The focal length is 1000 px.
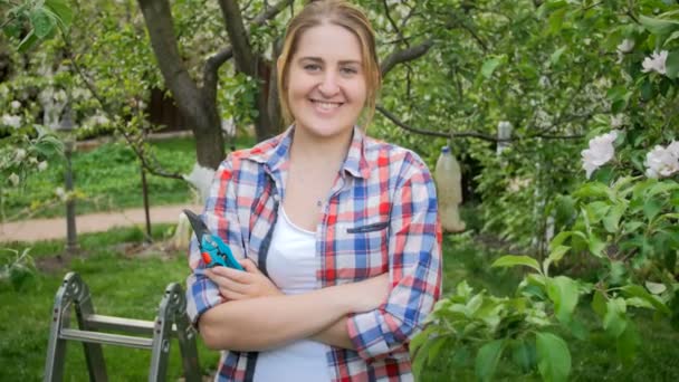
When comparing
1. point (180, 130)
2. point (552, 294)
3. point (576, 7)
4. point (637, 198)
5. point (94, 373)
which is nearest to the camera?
point (552, 294)

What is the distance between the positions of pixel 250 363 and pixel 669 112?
163 centimetres

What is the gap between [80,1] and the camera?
688cm

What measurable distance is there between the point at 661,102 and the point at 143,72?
3008mm

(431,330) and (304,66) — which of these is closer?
(431,330)

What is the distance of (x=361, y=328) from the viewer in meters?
2.30

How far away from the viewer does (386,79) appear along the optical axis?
20.4 ft

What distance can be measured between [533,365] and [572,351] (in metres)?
4.51

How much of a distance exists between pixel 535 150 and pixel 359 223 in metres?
3.53

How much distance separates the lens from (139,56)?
5.36 meters

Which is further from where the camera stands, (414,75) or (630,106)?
(414,75)

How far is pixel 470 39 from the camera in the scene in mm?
5246

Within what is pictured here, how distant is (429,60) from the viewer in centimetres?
562

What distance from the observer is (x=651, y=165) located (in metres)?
2.67

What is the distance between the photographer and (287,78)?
2500mm

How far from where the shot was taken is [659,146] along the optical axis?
8.78ft

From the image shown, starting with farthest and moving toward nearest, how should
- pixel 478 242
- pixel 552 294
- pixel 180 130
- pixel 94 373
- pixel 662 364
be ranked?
pixel 180 130, pixel 478 242, pixel 662 364, pixel 94 373, pixel 552 294

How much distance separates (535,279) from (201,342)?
15.1 feet

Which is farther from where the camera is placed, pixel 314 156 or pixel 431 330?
pixel 314 156

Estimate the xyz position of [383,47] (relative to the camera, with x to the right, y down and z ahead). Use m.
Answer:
(0.26, -0.83, 5.81)

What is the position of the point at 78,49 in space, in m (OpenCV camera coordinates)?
(-2.08, -1.13, 8.02)

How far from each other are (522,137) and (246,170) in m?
2.99

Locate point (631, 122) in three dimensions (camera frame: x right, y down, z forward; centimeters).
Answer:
(91, -21, 311)
